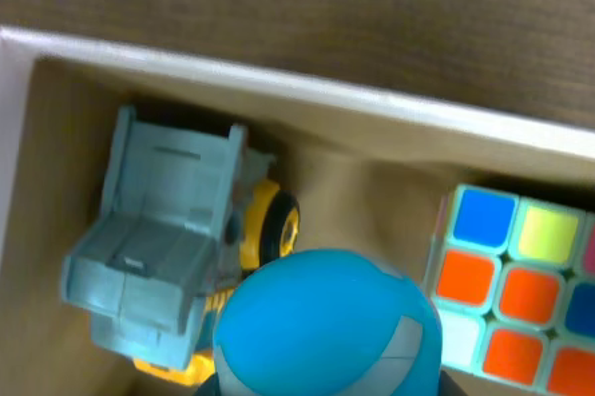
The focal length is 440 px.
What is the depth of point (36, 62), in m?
0.121
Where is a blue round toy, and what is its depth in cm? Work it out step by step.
Location: (328, 339)
Edge pixels: (215, 364), (439, 364)
Size in pixels = 439 - 215 = 224 px
Real size ≈ 4.1 cm
Depth = focal length * real size / size in pixels = 440 * 4.1 / 224 = 8.1 cm
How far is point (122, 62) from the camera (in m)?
0.111
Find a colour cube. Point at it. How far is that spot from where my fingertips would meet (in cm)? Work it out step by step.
Where the fingertips would meet: at (313, 395), depth ≈ 9.5 cm
Colour cube: at (536, 262), depth ≈ 13.1 cm
Forward = object depth - fingertip depth = 13.1 - 9.5 = 3.6 cm
Right of the fingertips ≈ 6.8 cm
Down from the fingertips ≈ -2.7 cm
Straight-line distance = sqrt(forward^2 + right^2 + down^2) = sqrt(3.6^2 + 6.8^2 + (-2.7)^2) = 8.2 cm
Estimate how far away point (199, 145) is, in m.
0.143
